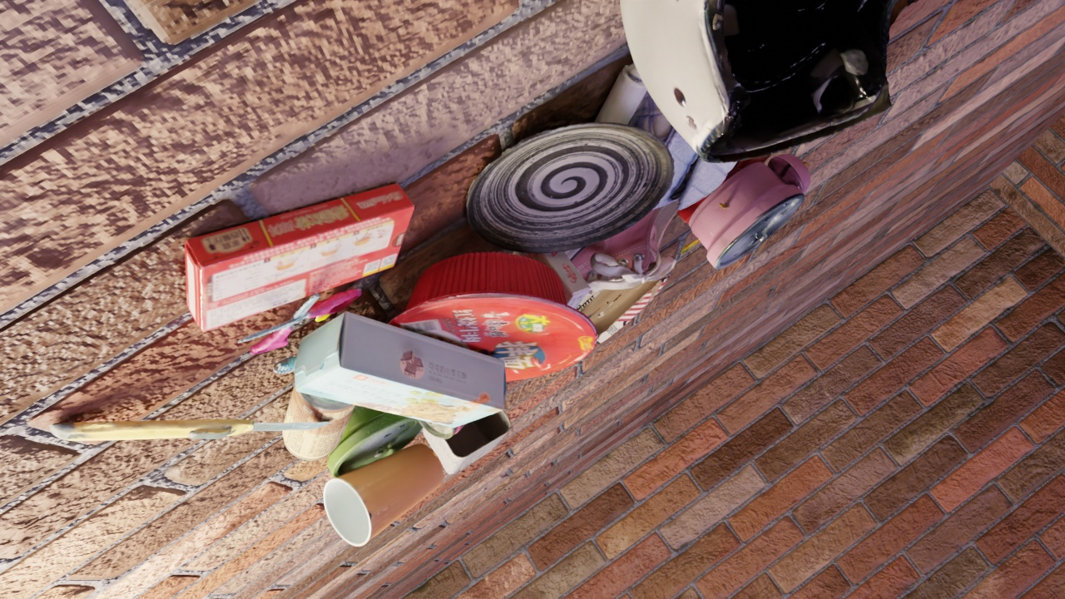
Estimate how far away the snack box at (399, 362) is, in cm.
66.5
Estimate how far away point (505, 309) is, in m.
0.663
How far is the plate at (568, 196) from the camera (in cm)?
64.7
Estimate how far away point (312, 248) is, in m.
0.516
